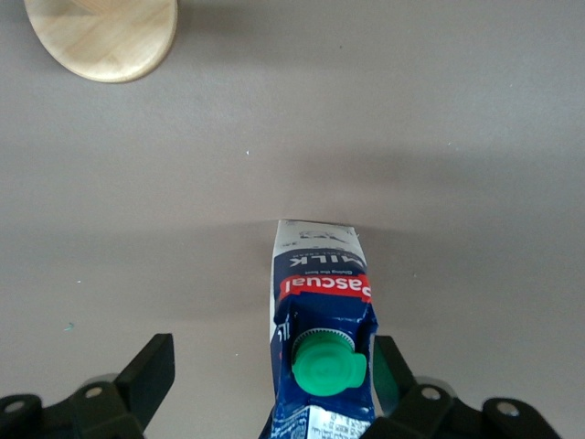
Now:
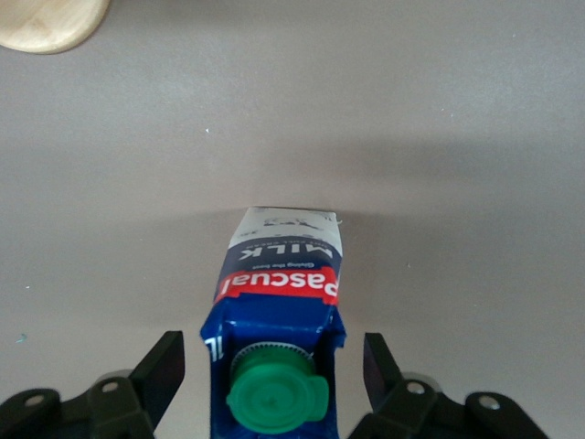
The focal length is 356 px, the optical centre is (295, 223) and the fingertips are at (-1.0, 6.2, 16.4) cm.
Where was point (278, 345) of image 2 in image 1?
[329, 331]
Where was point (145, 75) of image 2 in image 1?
[198, 104]
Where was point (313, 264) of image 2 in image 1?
[351, 272]
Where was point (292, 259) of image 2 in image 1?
[335, 267]
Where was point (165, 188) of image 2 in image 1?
[207, 201]
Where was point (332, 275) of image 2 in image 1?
[366, 281]
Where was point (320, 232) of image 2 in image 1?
[347, 245]
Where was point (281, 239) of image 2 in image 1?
[319, 250]
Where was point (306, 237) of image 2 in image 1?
[339, 249]
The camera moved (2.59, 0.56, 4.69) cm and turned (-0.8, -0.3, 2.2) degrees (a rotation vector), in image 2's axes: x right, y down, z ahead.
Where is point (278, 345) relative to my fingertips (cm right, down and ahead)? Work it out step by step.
In image 1: (329, 331)
Lens distortion: small
With the camera's turn undone = (329, 331) rotated by (0.8, 0.3, -2.2) degrees = (335, 324)
Shift in x = 335 - 278 = 57 px
Pixels from centre = 335 - 295 = 40 px
Depth = (focal length * move right - pixels from centre * move ahead) / shift = (356 * 2.59 - 40 * 4.69) / 57 = (922.04 - 187.6) / 57 = 734.44 / 57 = 12.9 cm
Right of the camera = (x - centre x) * depth / focal length = (278 - 295) * 12.9 / 356 = -0.6 cm
Down from the camera = (y - centre y) * depth / focal length = (345 - 223) * 12.9 / 356 = 4.4 cm
Offset = (right, down, depth) - fingertips = (-0.6, 4.4, 12.9) - (-1.0, 6.2, 16.4) = (0.4, -1.8, -3.5) cm
Between the fingers? no
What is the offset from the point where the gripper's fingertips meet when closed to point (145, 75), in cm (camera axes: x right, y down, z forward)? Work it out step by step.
In image 1: (198, 104)
Lens distortion: small
With the camera's turn undone = (198, 104) rotated by (0.8, 0.3, -2.2) degrees = (195, 102)
Shift in x = 195 - 145 = 50 px
Pixels from centre = 195 - 295 = -100 px
Depth = (focal length * move right - pixels from centre * move ahead) / shift = (356 * 2.59 - (-100) * 4.69) / 50 = (922.04 - (-469)) / 50 = 1391.04 / 50 = 27.8 cm
Right of the camera ~ -11.8 cm
Down from the camera ~ -11.7 cm
Offset = (right, down, depth) - fingertips = (-11.8, -11.7, 27.8) - (-1.0, 6.2, 16.4) = (-10.8, -17.9, 11.4) cm
Between the fingers? no
